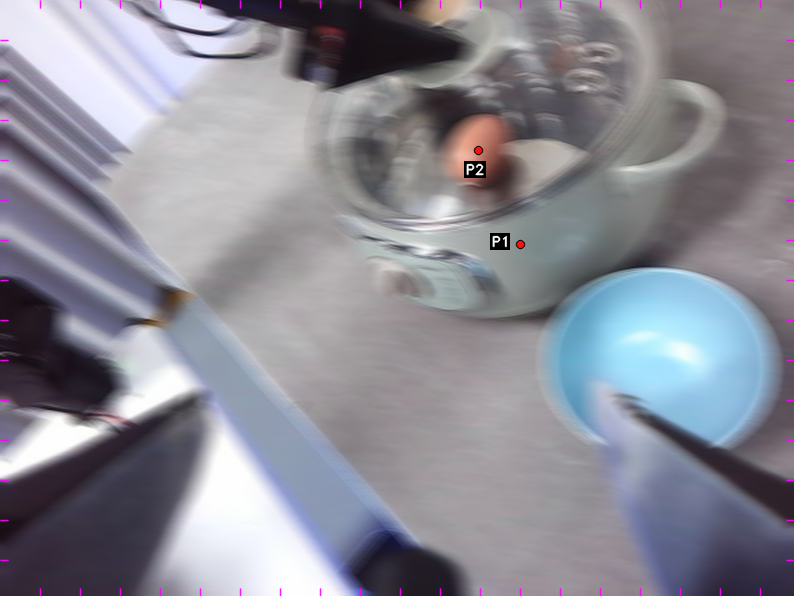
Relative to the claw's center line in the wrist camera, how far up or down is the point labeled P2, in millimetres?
22 up
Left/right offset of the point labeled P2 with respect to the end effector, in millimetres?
54 to the right
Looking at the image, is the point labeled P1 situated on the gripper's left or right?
right
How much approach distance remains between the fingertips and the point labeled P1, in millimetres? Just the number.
208
